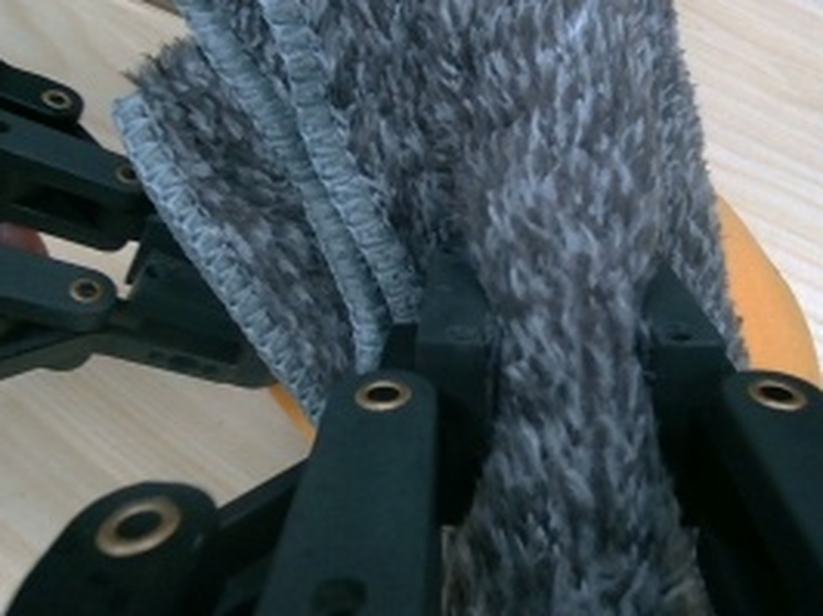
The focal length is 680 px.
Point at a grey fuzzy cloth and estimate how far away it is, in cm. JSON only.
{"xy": [422, 91], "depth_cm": 9.8}
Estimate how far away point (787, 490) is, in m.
0.06
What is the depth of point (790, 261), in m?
0.26
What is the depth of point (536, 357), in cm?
7.6
